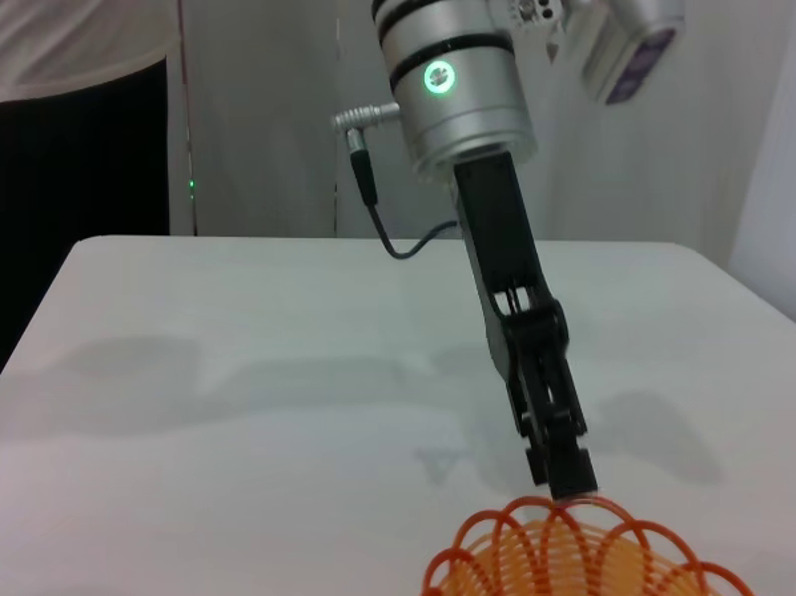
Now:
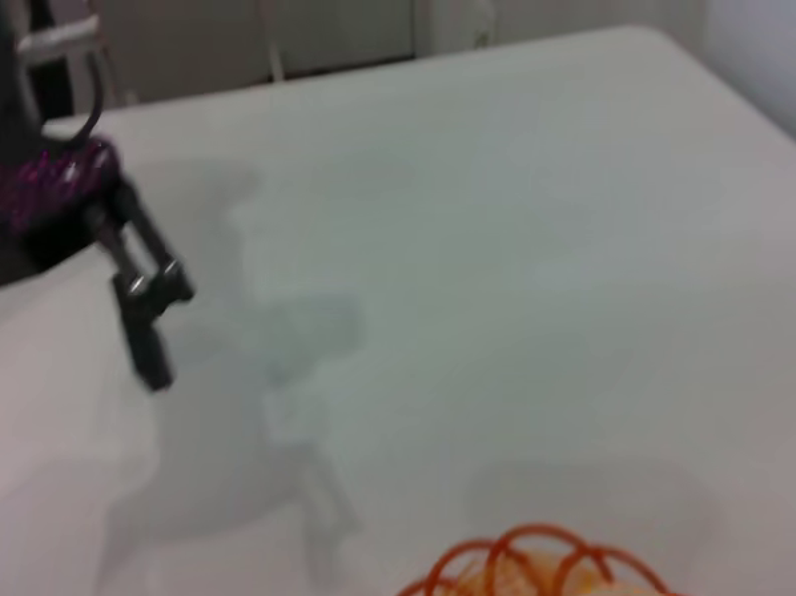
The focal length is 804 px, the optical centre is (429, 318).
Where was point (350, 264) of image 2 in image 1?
[425, 354]
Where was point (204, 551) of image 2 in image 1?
[286, 520]
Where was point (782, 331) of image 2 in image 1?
[793, 455]
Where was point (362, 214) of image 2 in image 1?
[438, 324]
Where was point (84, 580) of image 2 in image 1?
[183, 523]
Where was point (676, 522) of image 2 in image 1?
hidden
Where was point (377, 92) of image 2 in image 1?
[457, 250]
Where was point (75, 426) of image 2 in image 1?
[187, 422]
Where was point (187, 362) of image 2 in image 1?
[283, 395]
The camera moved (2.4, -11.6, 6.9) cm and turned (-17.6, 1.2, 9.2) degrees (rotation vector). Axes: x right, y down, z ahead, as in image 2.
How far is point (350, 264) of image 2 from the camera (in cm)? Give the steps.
Same point in image 1: (425, 354)
Lens distortion: small
Without the rotation = (425, 354) rotated by (17.6, -1.2, -9.2) degrees = (393, 105)
Parallax in y = 105 - 264 = -159 px
Pixels from centre = 105 - 318 = -213 px
Depth = (focal length * move down - pixels from centre * move ahead) / parallax = (804 * (-11.6) - (-213) * 6.9) / (-159) = (-9326.4 - (-1469.7)) / (-159) = -7856.7 / (-159) = 49.4 cm
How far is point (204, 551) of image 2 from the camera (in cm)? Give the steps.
Same point in image 1: (286, 520)
Lens distortion: small
Without the rotation = (286, 520) rotated by (17.6, -1.2, -9.2) degrees = (287, 291)
Parallax in y = 291 - 551 = -260 px
Pixels from centre = 291 - 318 = -27 px
Depth = (focal length * move down - pixels from centre * move ahead) / parallax = (804 * (-11.6) - (-27) * 6.9) / (-260) = (-9326.4 - (-186.3)) / (-260) = -9140.1 / (-260) = 35.2 cm
